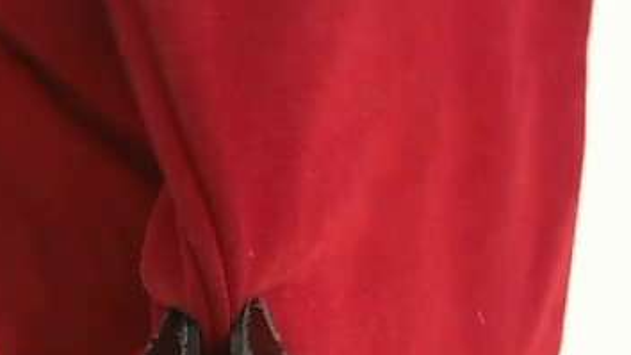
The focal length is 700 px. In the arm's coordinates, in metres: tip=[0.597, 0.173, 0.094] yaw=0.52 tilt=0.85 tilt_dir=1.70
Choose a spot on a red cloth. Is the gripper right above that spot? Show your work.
Red cloth: pixel (241, 49)
Where the gripper would land: (119, 261)
Gap right in the image ≈ 0.019 m
Gap up in the image ≈ 0.061 m
Image right, in the arm's axes = (cos(yaw), sin(yaw)) = (cos(0.52), sin(0.52)) = (0.868, 0.497)
Image up, in the arm's axes = (-sin(yaw), cos(yaw)) = (-0.497, 0.868)
Move = gap right × image right + gap up × image up = 0.019 × (0.868, 0.497) + 0.061 × (-0.497, 0.868) = (-0.014, 0.062) m
Goal = tip + move = (0.597, 0.173) + (-0.014, 0.062) = (0.583, 0.235) m
Distance to move = √((-0.014)² + 0.062²) = 0.064 m
Lined up (within 0.02 m)? 0.064 ≥ 0.02, so no
